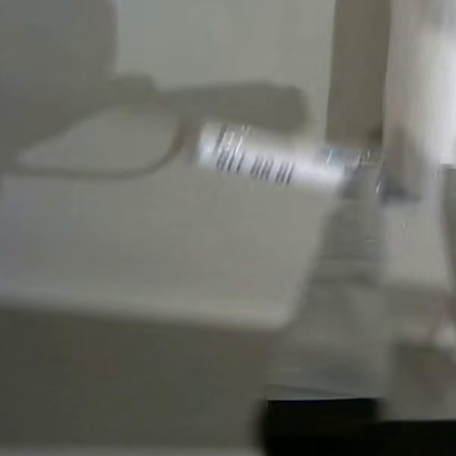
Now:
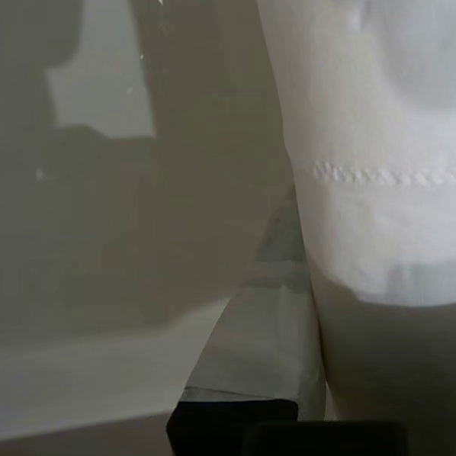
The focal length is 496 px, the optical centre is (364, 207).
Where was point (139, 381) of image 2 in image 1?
[184, 263]
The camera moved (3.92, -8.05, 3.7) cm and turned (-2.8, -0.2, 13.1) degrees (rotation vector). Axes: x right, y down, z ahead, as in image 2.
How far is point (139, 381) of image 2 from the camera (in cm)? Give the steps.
Match in image 1: (184, 263)
Lens distortion: small
With the camera's turn undone = (184, 263) rotated by (2.8, 0.2, -13.1) degrees = (202, 277)
Parallax in y = 277 - 381 = -104 px
Pixels from centre = 277 - 207 = 70 px
Depth = (focal length * move down - pixels from centre * move ahead) / parallax = (496 * (-8.05) - 70 * 3.7) / (-104) = (-3992.8 - 259) / (-104) = -4251.8 / (-104) = 40.9 cm
